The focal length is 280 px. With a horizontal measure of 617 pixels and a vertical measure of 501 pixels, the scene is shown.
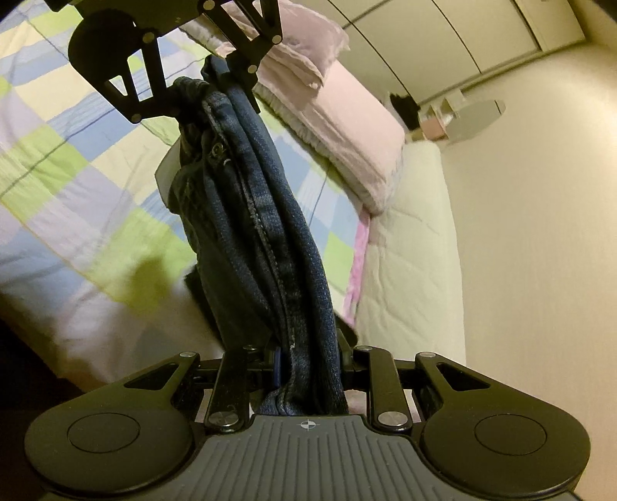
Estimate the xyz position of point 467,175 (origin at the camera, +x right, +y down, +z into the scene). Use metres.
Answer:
(0.705, -0.402, 1.062)

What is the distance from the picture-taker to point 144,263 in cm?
43.0

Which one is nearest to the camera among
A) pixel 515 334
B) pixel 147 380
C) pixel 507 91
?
pixel 147 380

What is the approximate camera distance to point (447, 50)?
1.45 m

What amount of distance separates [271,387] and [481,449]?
69 mm

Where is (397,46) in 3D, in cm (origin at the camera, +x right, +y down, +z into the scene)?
(67.9, -162.7, 157.4)

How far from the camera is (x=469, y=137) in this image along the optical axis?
4.037 ft

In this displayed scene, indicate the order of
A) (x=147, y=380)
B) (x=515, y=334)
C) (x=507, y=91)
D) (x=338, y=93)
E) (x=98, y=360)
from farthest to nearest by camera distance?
(x=507, y=91), (x=338, y=93), (x=515, y=334), (x=98, y=360), (x=147, y=380)

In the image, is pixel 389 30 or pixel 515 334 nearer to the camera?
pixel 515 334

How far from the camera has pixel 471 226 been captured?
0.91 metres

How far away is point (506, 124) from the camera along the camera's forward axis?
1.10 metres

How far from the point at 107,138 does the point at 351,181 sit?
0.71 m

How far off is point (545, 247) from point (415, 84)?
170.6 centimetres

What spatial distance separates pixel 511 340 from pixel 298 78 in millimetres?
955

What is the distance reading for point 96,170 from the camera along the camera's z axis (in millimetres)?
393

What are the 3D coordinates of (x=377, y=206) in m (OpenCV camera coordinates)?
(0.241, -0.206, 0.922)

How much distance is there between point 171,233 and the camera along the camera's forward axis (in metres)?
0.48

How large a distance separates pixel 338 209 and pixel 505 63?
1969mm

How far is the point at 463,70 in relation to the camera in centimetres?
151.9

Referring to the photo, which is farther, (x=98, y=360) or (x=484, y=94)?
(x=484, y=94)

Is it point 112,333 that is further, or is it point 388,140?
point 388,140

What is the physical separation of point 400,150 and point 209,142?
3.303 ft

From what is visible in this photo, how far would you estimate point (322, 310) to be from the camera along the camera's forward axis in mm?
103
